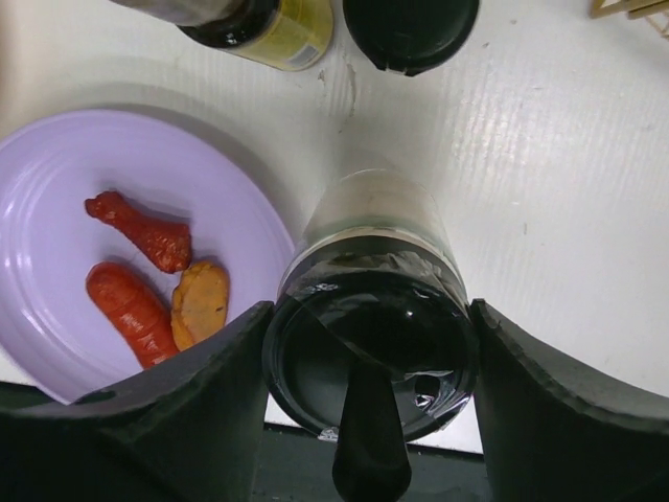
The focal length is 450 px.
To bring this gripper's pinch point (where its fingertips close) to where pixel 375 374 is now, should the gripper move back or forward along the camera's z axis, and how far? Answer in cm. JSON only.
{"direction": "back", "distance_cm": 3.3}

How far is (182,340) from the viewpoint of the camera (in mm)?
277

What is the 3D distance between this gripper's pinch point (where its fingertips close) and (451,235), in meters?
0.128

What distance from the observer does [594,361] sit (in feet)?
0.906

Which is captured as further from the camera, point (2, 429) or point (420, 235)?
point (420, 235)

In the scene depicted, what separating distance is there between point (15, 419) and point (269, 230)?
215 mm

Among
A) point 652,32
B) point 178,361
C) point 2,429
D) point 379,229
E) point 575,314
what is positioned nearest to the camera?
point 2,429

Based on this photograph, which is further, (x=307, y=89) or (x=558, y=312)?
(x=558, y=312)

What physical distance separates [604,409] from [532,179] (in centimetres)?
20.7

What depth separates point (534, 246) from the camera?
256 mm

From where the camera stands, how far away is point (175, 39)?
0.245 m

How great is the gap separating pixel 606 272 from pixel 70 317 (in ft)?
1.100

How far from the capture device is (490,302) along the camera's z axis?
272 millimetres

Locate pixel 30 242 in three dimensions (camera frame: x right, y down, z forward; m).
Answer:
(-0.180, -0.005, 0.285)

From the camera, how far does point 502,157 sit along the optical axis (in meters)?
0.242

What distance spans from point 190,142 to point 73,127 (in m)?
0.063

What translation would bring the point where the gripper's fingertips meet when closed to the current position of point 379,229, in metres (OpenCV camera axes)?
(0.001, -0.026, -0.008)

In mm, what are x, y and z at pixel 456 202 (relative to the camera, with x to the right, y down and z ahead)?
(70, -28, 254)

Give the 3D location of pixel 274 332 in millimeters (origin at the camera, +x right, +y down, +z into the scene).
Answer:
(-16, 22, 124)

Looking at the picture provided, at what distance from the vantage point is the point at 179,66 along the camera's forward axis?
0.249 m

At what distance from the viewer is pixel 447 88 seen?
0.768ft

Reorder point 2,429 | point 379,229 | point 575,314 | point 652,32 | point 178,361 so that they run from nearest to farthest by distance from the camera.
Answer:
point 2,429 → point 178,361 → point 379,229 → point 652,32 → point 575,314

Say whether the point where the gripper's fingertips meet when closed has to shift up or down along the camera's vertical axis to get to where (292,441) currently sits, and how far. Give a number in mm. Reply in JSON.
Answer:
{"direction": "down", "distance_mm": 119}

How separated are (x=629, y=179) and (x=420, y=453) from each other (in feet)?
0.753

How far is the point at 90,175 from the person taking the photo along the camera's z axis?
0.879ft

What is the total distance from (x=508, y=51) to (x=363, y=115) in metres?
0.082
